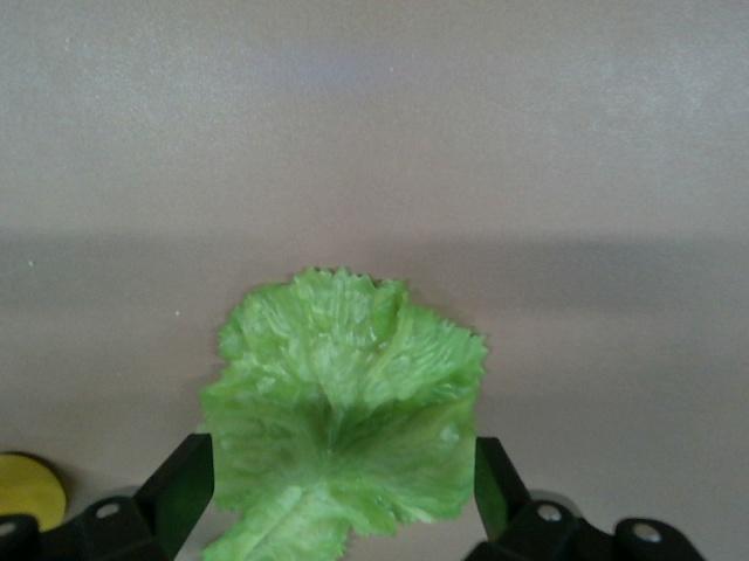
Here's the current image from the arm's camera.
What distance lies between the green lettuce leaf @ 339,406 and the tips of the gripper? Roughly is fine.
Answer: roughly 2 centimetres
